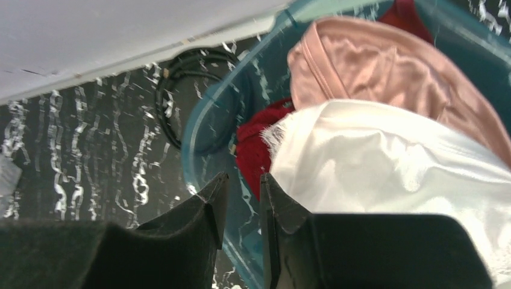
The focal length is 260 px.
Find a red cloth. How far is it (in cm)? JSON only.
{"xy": [256, 144], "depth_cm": 26.5}
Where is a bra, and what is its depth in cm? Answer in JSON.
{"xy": [385, 150], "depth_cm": 16.6}
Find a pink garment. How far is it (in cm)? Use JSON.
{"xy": [385, 72], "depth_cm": 20.5}
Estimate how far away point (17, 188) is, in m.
0.46
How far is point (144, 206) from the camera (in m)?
0.36
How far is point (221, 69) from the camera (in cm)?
33.7
